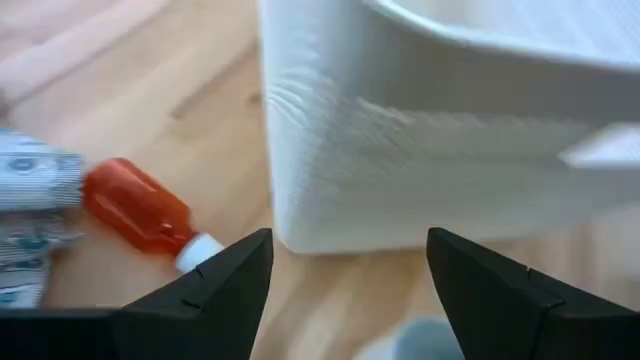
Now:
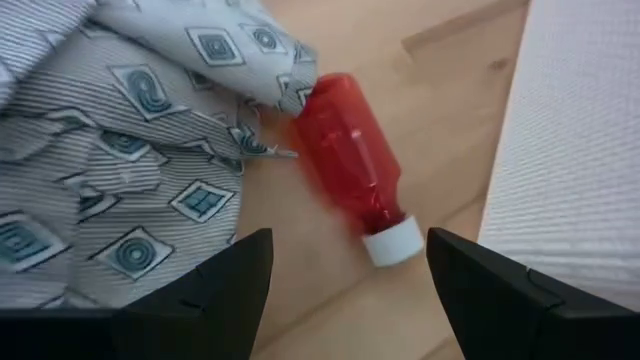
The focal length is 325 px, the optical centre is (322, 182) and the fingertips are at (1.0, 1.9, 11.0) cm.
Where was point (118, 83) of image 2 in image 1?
out of view
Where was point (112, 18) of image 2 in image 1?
out of view
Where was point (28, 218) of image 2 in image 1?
out of view
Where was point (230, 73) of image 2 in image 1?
out of view
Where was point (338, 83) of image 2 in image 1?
[108, 167]
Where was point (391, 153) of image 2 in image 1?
[176, 199]
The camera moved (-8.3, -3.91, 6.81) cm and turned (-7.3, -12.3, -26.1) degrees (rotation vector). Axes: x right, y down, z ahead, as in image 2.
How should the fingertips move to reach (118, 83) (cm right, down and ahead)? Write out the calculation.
Match in image 1: out of view, so can't triangulate
Depth by eye ≈ 10.9 cm
Right of the camera = (x - centre x) * depth / focal length = (118 - 322) * 10.9 / 325 = -6.8 cm
Down from the camera = (y - centre y) * depth / focal length = (83 - 182) * 10.9 / 325 = -3.3 cm
From the fingertips = (right, down, depth) - fingertips = (-6.8, -3.3, 10.9) - (1.0, 1.9, 11.0) = (-7.8, -5.2, -0.1) cm
Between the fingers? no
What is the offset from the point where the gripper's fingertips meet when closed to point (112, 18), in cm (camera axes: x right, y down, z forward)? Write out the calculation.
Match in image 1: out of view, so can't triangulate
Depth by eye ≈ 11.1 cm
Right of the camera ≈ -7.3 cm
Down from the camera ≈ -5.7 cm
From the fingertips = (right, down, depth) - fingertips = (-7.3, -5.7, 11.1) - (1.0, 1.9, 11.0) = (-8.3, -7.6, 0.1) cm
Between the fingers? no
